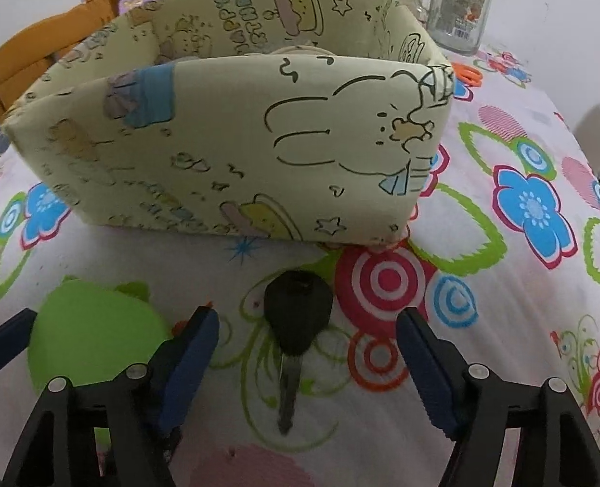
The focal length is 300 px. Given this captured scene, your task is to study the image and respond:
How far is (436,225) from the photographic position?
0.513 ft

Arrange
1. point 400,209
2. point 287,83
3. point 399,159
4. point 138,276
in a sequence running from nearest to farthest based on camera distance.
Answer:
point 287,83
point 399,159
point 400,209
point 138,276

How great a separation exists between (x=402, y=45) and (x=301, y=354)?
14.1cm

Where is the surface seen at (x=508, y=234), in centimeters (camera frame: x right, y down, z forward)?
(12.9, -0.5, 15.2)

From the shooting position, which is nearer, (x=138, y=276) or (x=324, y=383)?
(x=324, y=383)

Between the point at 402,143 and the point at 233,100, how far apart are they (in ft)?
0.176

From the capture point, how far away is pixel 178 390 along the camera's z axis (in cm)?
7.6

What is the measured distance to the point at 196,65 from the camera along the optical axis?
69 millimetres

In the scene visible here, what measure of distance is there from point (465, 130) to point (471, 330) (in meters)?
0.163

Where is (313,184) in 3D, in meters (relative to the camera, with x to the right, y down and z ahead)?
(0.005, -0.021, 0.106)

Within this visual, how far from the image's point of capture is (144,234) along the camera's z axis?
160mm

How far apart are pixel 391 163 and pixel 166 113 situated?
0.076 meters

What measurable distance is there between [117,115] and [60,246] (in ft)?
0.465

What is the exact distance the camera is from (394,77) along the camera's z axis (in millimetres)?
68

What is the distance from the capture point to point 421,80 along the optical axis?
0.221ft

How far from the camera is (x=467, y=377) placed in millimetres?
65

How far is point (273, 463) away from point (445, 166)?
0.656 ft

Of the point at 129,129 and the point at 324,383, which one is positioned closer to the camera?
the point at 129,129

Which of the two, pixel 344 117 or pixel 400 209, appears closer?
pixel 344 117

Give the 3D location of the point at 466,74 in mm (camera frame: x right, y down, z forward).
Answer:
(187, -190, 255)

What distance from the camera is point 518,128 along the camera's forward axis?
8.18 inches

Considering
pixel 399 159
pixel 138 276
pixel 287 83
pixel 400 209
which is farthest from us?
pixel 138 276

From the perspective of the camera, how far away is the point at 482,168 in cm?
17.9
